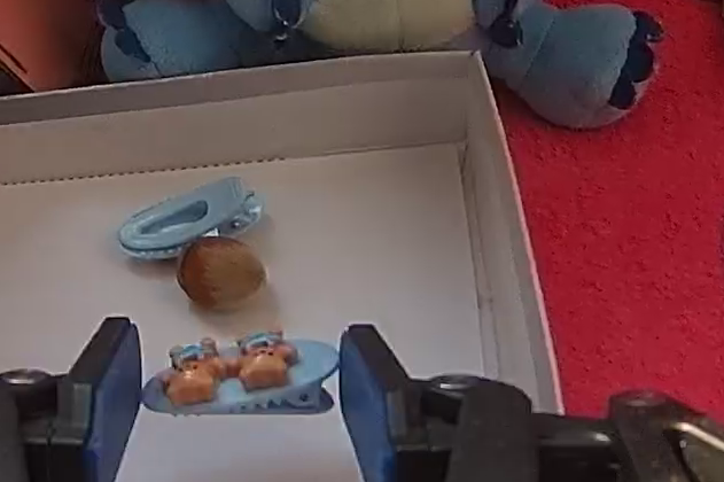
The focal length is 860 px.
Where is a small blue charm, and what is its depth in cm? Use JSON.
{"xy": [225, 208], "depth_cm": 21.8}
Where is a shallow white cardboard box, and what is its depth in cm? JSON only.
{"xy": [378, 162], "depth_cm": 23.6}
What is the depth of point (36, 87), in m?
0.25
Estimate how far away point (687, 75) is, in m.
0.24
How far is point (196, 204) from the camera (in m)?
0.22
